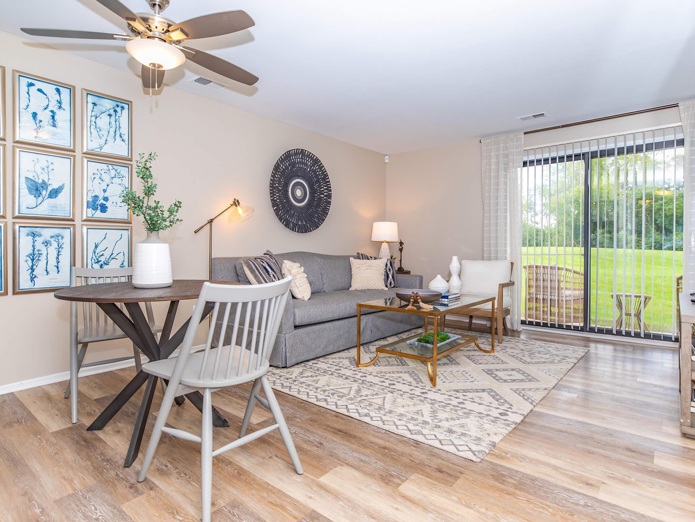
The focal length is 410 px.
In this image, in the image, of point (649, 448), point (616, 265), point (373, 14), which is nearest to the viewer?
point (649, 448)

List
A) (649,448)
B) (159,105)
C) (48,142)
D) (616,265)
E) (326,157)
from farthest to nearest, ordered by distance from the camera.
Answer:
(326,157) > (616,265) > (159,105) > (48,142) > (649,448)

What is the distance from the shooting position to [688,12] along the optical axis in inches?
99.4

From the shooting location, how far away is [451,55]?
10.1ft

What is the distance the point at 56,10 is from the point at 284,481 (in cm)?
305

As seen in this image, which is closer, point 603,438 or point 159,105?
point 603,438

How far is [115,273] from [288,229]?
2.29 meters

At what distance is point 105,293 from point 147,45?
1254 mm

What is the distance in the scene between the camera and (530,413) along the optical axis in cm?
249

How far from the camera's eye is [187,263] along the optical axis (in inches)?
151

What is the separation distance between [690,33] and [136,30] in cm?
349

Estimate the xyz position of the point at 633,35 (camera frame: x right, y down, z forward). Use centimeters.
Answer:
(195, -154, 279)

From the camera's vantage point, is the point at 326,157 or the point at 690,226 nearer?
the point at 690,226

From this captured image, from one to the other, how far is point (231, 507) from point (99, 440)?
1.01m

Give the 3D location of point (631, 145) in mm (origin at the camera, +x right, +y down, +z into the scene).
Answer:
(3075, -1243, 4428)

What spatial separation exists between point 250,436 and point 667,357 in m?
3.91

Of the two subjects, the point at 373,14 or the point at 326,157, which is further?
the point at 326,157

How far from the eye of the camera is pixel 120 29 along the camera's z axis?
275cm

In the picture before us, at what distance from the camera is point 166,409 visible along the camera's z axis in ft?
5.32

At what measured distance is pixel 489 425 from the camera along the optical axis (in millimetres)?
2305

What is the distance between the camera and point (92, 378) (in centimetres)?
315

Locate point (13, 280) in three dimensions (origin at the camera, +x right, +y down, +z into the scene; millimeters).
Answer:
(-2402, 137, 2879)

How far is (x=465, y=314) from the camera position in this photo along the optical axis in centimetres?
424
